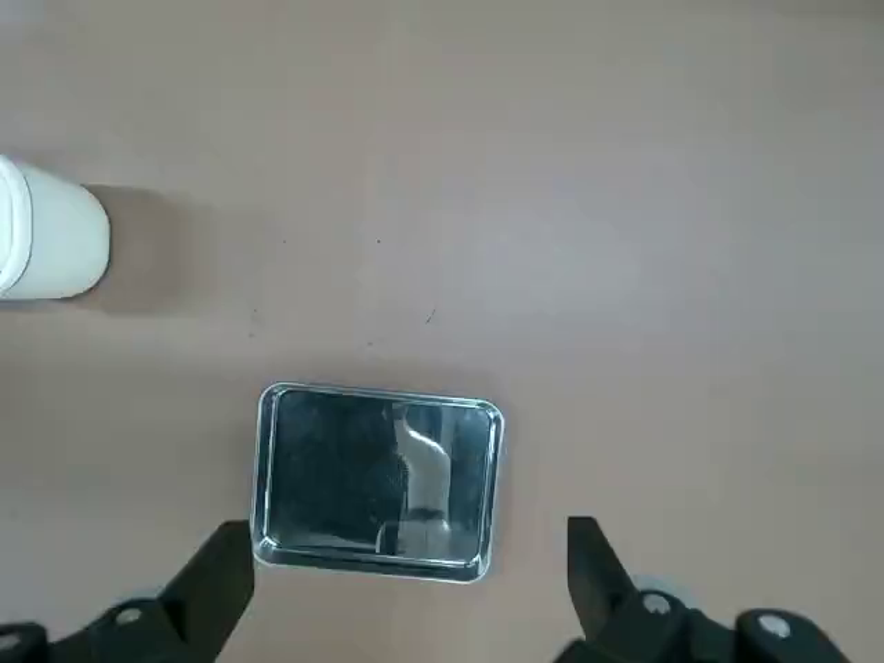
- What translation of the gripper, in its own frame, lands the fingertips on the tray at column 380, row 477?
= Left 62mm, down 151mm, forward 415mm
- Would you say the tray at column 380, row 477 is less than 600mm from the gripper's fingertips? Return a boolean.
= True
